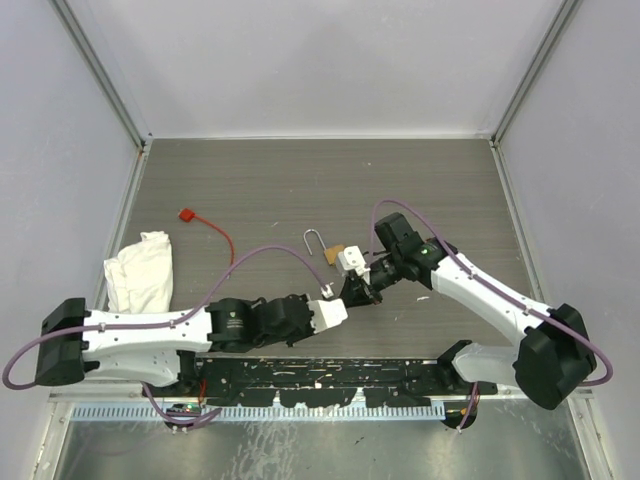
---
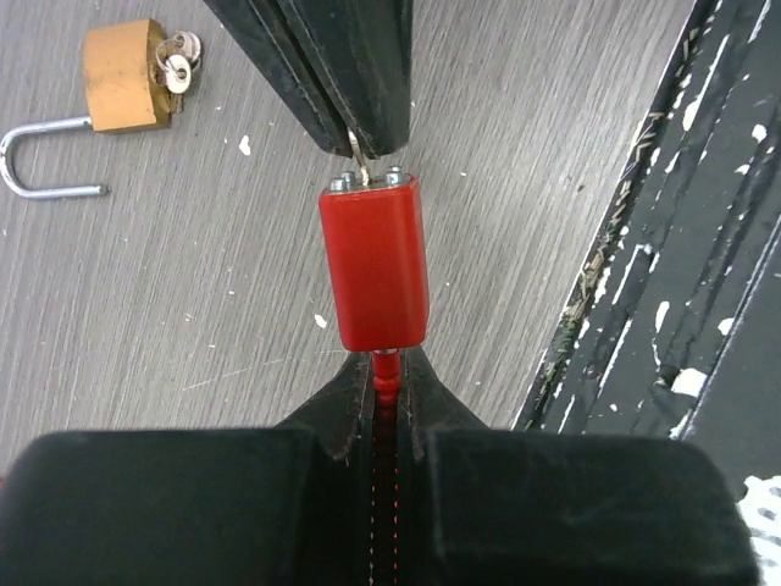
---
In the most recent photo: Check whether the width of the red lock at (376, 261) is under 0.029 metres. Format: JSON {"value": true}
